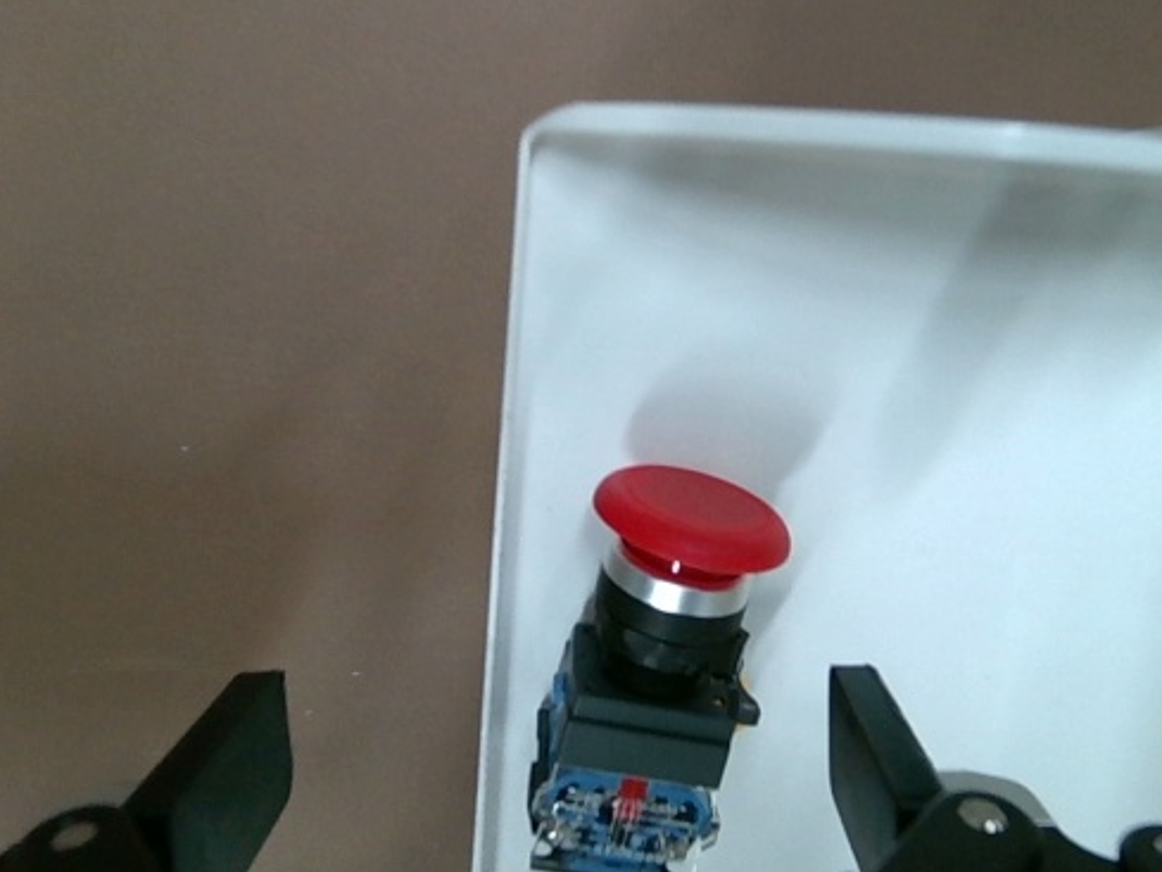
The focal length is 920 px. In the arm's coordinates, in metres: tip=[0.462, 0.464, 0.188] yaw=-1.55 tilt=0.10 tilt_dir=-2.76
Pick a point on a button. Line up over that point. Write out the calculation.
Button: pixel (661, 656)
Spot straight below the gripper: (562, 563)
Gap right in the image ~ 0.020 m
Gap up in the image ~ -0.004 m
Image right, in the arm's axes = (cos(yaw), sin(yaw)) = (cos(-1.55), sin(-1.55)) = (0.021, -1.000)
Image up, in the arm's axes = (-sin(yaw), cos(yaw)) = (1.000, 0.021)
Move = gap right * image right + gap up * image up = 0.020 * (0.021, -1.000) + (-0.004) * (1.000, 0.021) = (-0.004, -0.020) m
Goal = tip + move = (0.462, 0.464) + (-0.004, -0.020) = (0.458, 0.444) m
Length of the move = sqrt((-0.004)**2 + (-0.020)**2) = 0.02040 m
Lined up before the move (within 0.02 m)? 0.02040 >= 0.02, so no
